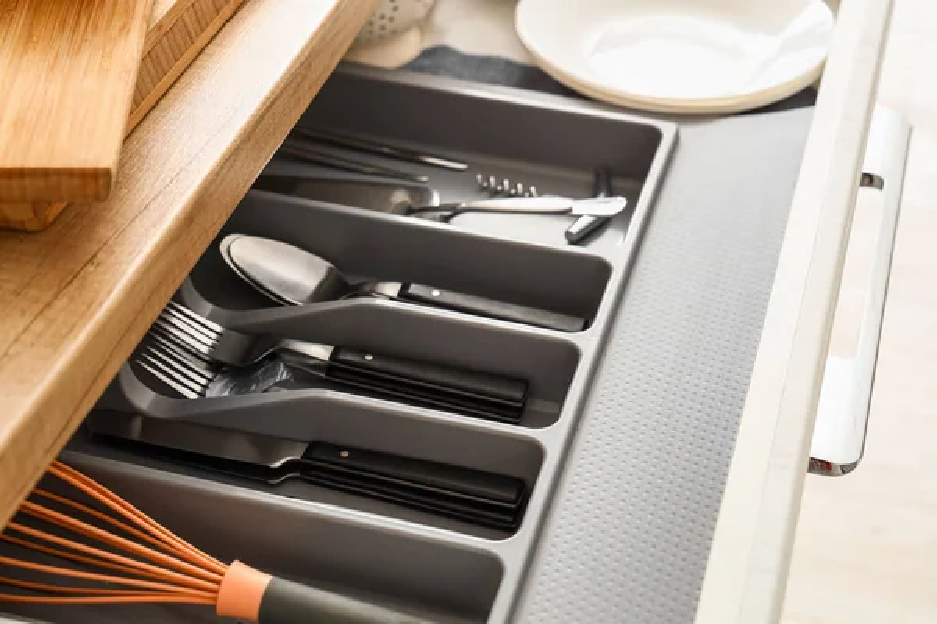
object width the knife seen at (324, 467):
1.8 centimeters
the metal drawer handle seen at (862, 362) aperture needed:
2.1 centimeters
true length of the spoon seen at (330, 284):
18.1 centimeters
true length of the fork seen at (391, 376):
18.1 centimeters
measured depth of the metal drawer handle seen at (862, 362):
86.4 centimeters
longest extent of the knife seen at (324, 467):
19.9 centimeters
